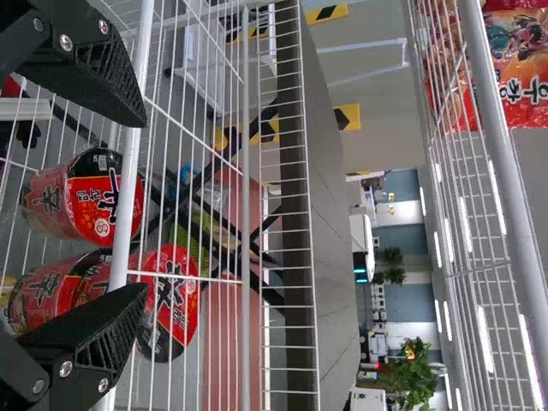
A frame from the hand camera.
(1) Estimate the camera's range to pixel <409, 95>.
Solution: 156.1 centimetres
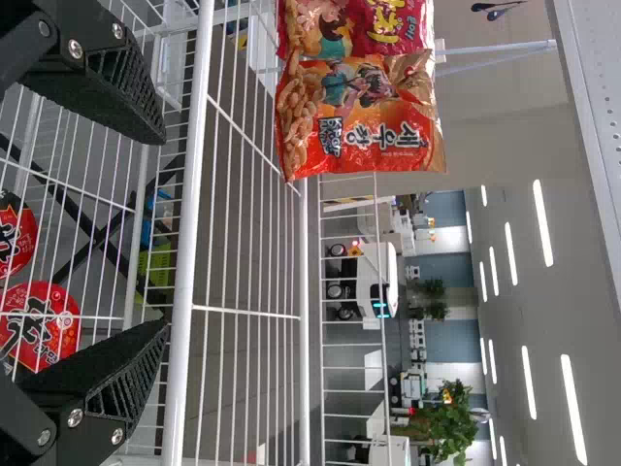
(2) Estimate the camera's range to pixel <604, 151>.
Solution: 42.6 centimetres
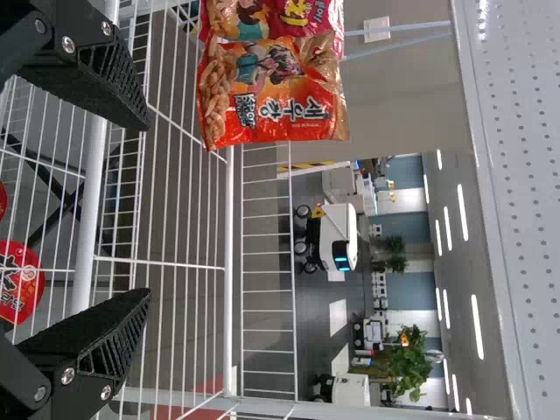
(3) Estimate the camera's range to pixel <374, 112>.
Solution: 171.3 centimetres
